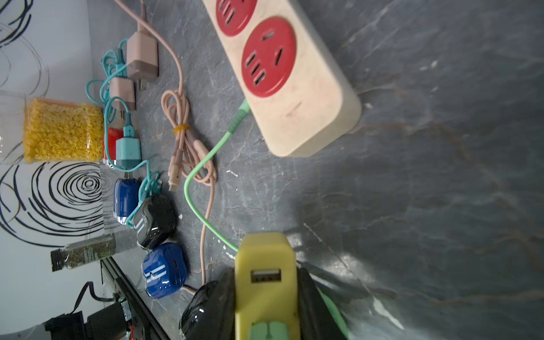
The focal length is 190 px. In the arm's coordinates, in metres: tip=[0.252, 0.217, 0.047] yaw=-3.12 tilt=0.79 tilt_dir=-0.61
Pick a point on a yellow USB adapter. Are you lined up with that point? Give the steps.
Yellow USB adapter: pixel (265, 255)
Going straight down, the gripper lands at: (306, 249)
Gap right in the picture: about 0.010 m, ignoring height (the point only appears left of the landing spot because of the viewpoint)
Gap up in the picture: about 0.019 m, ignoring height (the point only appears below the landing spot because of the viewpoint)
Picture right, in the arm's axes = (cos(yaw), sin(yaw)) = (cos(-3.12), sin(-3.12)) = (-1.000, -0.022)
Picture up, in the arm's axes = (-sin(yaw), cos(yaw)) = (0.022, -1.000)
Move = gap right * picture right + gap up * picture up = 0.010 * (-1.000, -0.022) + 0.019 * (0.022, -1.000) = (-0.010, -0.019) m
New position = tip + move = (0.252, 0.217) + (-0.010, -0.019) = (0.242, 0.198) m
Distance to move = sqrt((-0.010)^2 + (-0.019)^2) = 0.021 m
Lined up (within 0.02 m)? 0.021 >= 0.02, so no
